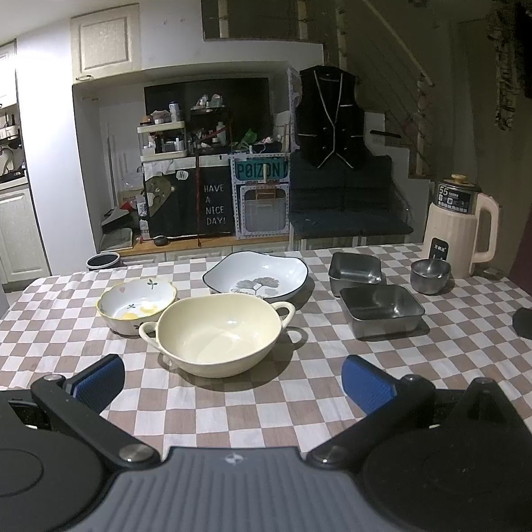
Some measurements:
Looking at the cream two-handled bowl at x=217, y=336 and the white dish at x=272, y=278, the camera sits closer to the cream two-handled bowl.
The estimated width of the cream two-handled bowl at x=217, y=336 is 0.186 metres.
